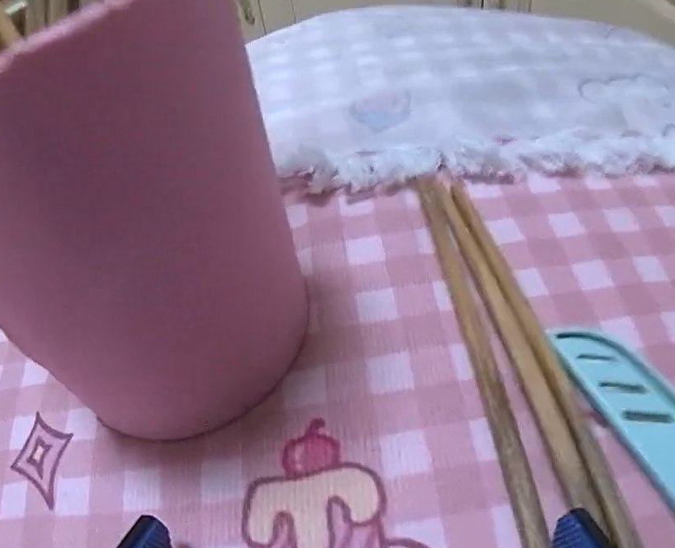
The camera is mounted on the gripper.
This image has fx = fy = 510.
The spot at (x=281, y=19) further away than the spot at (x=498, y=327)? Yes
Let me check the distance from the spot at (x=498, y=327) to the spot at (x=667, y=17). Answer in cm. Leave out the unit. 66
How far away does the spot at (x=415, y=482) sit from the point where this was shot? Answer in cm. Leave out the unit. 12
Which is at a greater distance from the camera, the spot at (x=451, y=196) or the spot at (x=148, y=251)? spot at (x=451, y=196)
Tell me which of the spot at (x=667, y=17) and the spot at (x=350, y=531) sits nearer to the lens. spot at (x=350, y=531)
